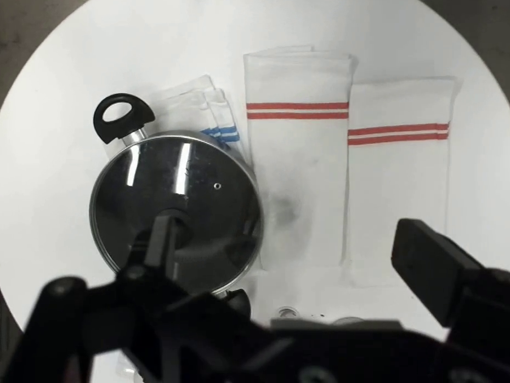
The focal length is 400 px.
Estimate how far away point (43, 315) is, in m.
0.10
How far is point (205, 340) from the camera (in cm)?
8.4
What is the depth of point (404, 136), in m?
0.60
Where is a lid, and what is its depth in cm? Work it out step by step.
Location: (173, 173)
Endpoints: (95, 184), (261, 232)
Size in the image = sqrt((261 - 95)**2 + (232 - 184)**2) = 173 px
Real size ~ 24.1 cm
Depth = focal length * real size / size in the image = 400 * 24.1 / 173 = 55.7 cm
